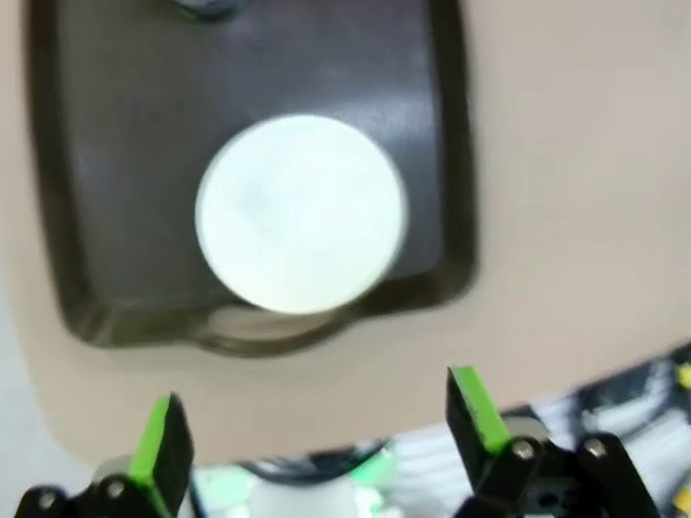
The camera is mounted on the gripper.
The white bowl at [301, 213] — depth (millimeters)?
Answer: It's 259 mm away.
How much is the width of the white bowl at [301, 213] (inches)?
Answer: roughly 4.6 in
